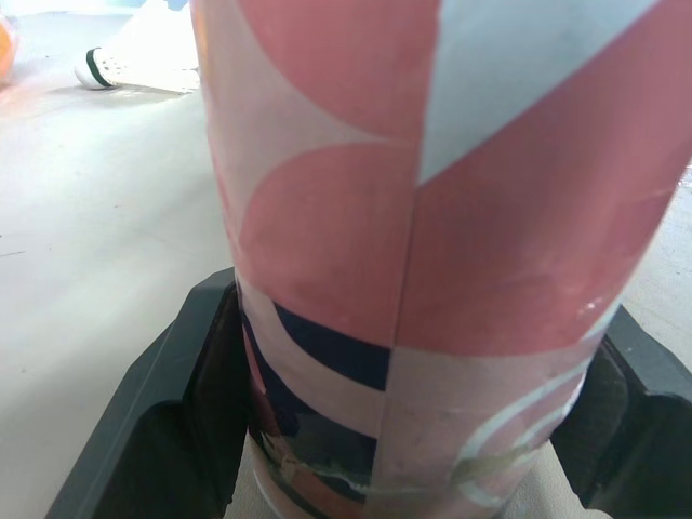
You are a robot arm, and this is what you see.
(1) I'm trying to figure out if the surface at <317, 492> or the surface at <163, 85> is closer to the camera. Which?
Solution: surface at <317, 492>
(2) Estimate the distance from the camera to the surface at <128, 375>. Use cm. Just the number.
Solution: 6.0
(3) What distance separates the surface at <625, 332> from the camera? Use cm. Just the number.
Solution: 6.5
